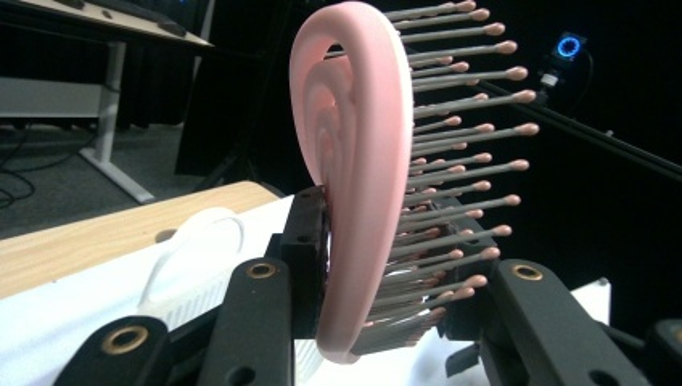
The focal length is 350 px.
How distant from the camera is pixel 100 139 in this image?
1.627 metres

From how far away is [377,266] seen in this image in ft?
0.198

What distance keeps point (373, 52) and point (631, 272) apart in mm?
1418

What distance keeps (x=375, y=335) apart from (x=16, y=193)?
173.8 cm

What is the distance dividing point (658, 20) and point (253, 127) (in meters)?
1.399

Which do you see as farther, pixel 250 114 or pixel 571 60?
pixel 250 114

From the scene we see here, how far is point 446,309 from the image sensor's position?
3.20 inches

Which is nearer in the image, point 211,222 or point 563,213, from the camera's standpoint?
point 211,222

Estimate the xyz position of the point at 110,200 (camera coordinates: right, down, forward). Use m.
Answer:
(-0.986, 0.030, 1.480)

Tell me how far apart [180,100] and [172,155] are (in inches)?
18.91

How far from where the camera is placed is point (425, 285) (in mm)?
82

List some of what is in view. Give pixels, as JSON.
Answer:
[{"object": "bristles", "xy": [439, 145]}]

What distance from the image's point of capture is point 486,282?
0.249 ft

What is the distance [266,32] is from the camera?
4.714ft

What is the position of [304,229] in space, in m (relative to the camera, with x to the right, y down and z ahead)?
(-0.009, 0.009, 0.083)

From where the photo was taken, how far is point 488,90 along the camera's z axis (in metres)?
1.194

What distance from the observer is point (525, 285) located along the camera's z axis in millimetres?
67
